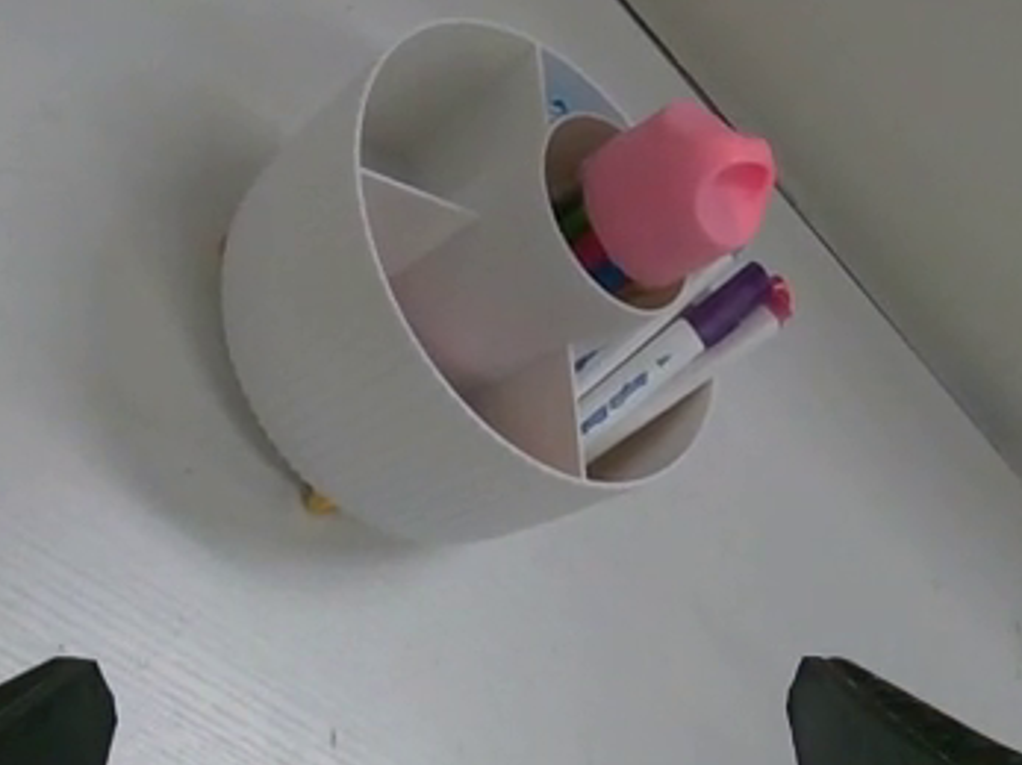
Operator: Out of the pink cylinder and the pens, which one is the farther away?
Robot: The pens
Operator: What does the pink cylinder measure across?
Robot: 1.9in
